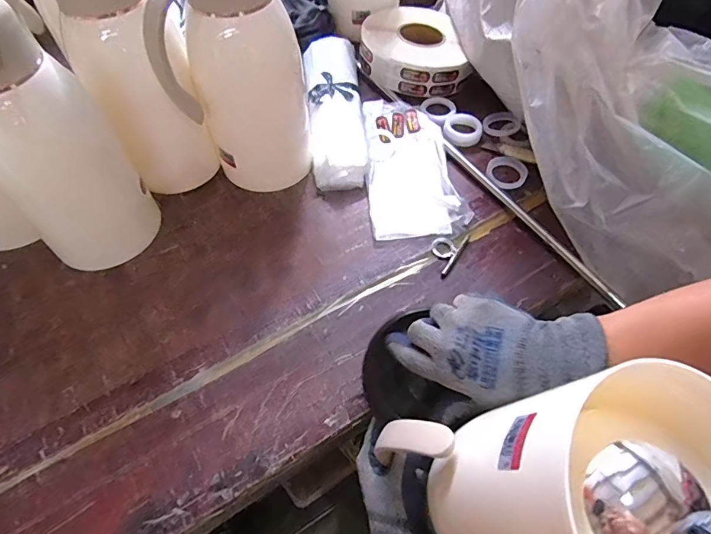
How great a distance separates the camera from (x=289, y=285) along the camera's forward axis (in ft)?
1.778

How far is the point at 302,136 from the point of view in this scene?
0.602m

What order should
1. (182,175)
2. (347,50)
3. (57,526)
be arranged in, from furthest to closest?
(347,50) > (182,175) > (57,526)

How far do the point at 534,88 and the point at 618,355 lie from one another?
0.979 feet

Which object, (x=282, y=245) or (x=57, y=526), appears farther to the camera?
(x=282, y=245)

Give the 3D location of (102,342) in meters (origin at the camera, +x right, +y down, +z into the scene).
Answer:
(-0.282, 0.084, 0.501)

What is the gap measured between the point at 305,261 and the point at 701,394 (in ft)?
1.340

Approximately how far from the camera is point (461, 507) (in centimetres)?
31.4

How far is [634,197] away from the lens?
0.453 metres

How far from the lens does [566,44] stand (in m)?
0.492

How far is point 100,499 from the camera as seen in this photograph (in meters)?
0.410

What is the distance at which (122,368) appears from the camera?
19.09 inches

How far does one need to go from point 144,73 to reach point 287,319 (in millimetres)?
330

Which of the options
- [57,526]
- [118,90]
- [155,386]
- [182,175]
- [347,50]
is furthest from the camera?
[347,50]

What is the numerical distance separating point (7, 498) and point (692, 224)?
70.9 centimetres

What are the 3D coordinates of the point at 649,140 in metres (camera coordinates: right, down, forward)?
(0.295, -0.126, 0.449)

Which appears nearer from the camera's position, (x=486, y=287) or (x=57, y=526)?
(x=57, y=526)

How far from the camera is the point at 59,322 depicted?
51.6 centimetres

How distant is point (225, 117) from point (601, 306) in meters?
0.511

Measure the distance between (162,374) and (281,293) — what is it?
0.155 m

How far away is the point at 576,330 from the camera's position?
343 millimetres

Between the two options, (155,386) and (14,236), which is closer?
(155,386)

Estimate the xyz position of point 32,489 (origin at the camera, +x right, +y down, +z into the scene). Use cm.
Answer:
(-29.7, 20.5, 41.3)
